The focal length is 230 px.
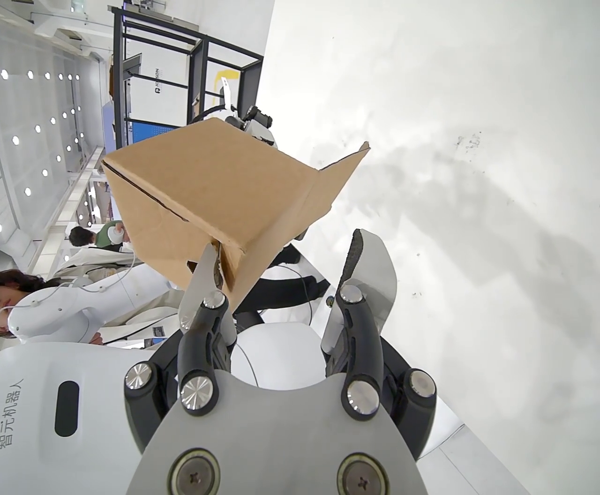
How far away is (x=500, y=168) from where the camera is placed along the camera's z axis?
0.214 meters

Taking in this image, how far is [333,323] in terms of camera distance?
89 millimetres

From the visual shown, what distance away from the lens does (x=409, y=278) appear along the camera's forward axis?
310 mm

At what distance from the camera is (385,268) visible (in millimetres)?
97

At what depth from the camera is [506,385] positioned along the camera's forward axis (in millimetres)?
217

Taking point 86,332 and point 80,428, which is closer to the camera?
point 80,428

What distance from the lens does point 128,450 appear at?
0.234 meters

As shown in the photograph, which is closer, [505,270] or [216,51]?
[505,270]

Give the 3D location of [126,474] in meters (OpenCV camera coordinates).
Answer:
(-0.172, 0.249, 0.217)

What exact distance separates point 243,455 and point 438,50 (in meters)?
0.396

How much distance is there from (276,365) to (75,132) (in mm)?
6598

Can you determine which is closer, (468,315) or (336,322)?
(336,322)

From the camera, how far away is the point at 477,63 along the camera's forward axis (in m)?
0.219

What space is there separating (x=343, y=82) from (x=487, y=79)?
23.2 centimetres

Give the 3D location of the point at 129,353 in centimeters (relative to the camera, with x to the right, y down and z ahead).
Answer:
(-25.0, 17.6, 34.5)

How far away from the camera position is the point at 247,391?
0.200ft

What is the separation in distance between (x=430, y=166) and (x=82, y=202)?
6.392m

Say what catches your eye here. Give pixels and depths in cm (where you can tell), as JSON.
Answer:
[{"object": "white tabletop", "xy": [468, 140], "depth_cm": 23.6}, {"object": "carton", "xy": [210, 187]}]
